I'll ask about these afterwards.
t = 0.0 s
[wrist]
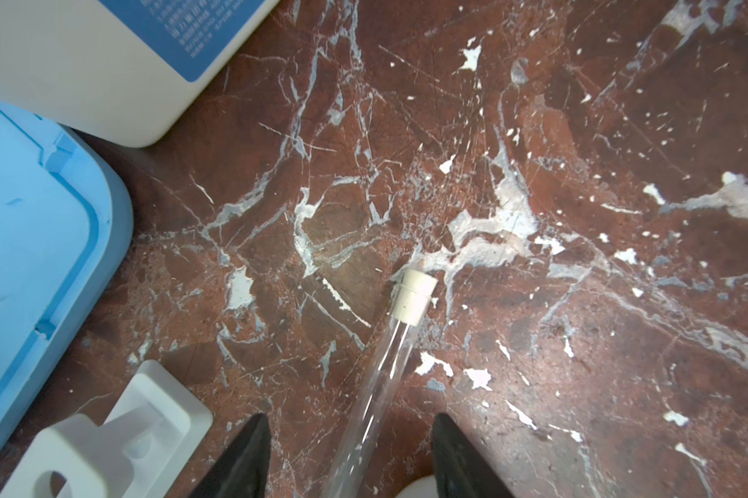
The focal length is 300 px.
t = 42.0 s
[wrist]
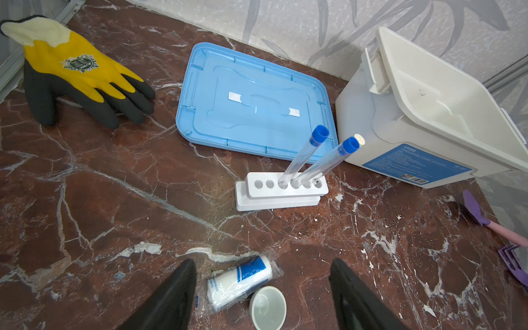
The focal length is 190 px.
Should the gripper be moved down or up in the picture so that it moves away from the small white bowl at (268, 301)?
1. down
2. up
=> 2
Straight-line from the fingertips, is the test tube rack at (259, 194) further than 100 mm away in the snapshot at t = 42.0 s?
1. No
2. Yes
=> 2
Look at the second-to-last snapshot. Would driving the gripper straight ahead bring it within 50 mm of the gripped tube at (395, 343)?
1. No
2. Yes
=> 2
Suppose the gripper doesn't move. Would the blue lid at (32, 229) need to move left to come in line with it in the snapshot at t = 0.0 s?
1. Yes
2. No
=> 2
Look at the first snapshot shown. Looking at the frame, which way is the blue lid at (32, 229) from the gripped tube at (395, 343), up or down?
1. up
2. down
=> 1
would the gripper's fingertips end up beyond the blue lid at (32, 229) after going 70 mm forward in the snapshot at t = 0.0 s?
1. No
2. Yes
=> 1
